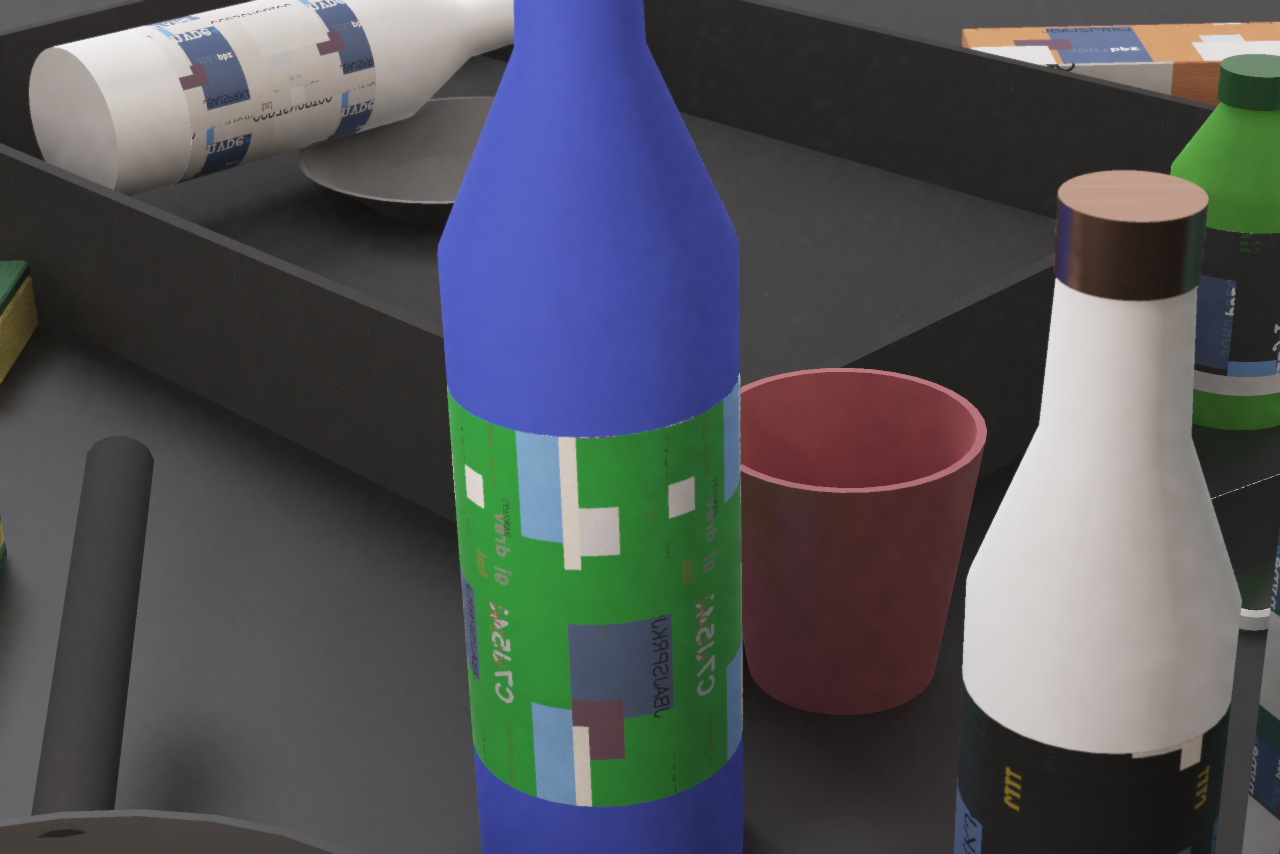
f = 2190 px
**Question:** Please tell me the depth of the bottle @ (x=1105, y=561) as seen from the camera. Answer in centimeters. No need to be exact.
**Answer:** Looks like 46 centimetres.

**Question:** what depth is the cup @ (x=851, y=551) at
Answer in centimeters. No need to be exact.
**Answer:** Estimated at 65 centimetres.

**Question:** Kindly provide the distance between the point at (x=704, y=74) and the point at (x=1117, y=260). Answer in centimeters. No need to be exact.
**Answer:** Approximately 78 centimetres.

**Question:** Where along the depth axis is the point at (x=572, y=510), counting from the camera? Answer in centimeters. No need to be exact.
**Answer:** Looks like 54 centimetres.

**Question:** Which sits further from the lens, the point at (x=1117, y=260) or the point at (x=505, y=163)?
**Answer:** That's the point at (x=505, y=163).

**Question:** how far is it the cup @ (x=851, y=551) to the bottle @ (x=1105, y=561)
Answer in centimeters. No need to be exact.
**Answer:** Just about 20 centimetres.

